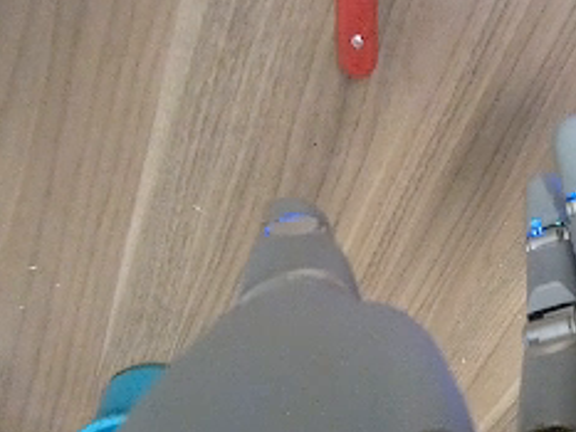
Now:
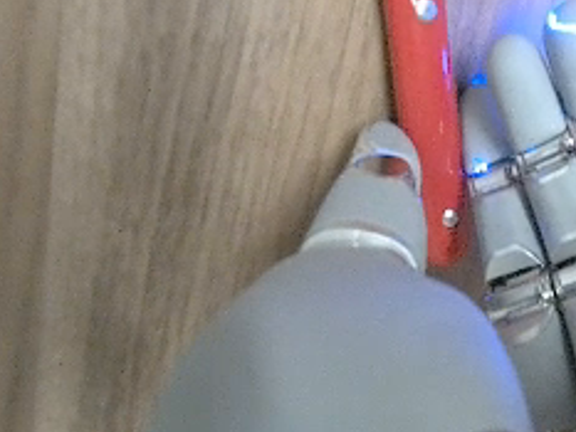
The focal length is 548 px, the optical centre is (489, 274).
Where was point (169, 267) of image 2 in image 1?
[243, 22]
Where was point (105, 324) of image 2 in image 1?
[205, 44]
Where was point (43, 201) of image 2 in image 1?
out of view
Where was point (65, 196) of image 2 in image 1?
out of view
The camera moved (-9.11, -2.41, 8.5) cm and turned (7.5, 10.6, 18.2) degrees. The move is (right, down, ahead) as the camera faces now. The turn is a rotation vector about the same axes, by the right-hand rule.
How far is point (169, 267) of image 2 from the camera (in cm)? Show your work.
Same point in image 1: (243, 22)
Lens distortion: small, but non-square pixels can throw off triangulation
Depth ≈ 13.7 cm
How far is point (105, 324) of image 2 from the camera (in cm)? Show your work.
Same point in image 1: (205, 44)
Lens distortion: small, but non-square pixels can throw off triangulation
Depth ≈ 13.5 cm
